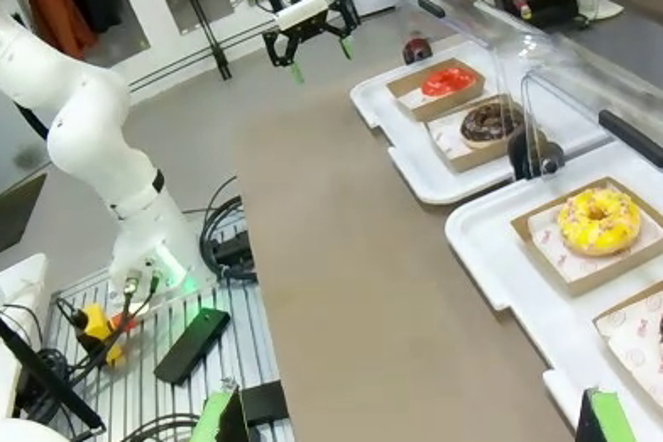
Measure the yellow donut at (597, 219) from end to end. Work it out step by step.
True size ≈ 9.3 cm
Edge pixels: (558, 221), (640, 221)
Size in pixels = 640 - 558 = 82 px
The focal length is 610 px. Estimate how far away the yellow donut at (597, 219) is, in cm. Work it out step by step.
Distance from the camera = focal length * true size / size in pixels = 610 * 9.3 / 82 = 69.2 cm
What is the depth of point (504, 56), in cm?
70.9
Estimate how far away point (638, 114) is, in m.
0.514
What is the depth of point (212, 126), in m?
3.482
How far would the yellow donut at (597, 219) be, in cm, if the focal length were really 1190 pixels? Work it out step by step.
Distance from the camera = focal length * true size / size in pixels = 1190 * 9.3 / 82 = 135.0 cm
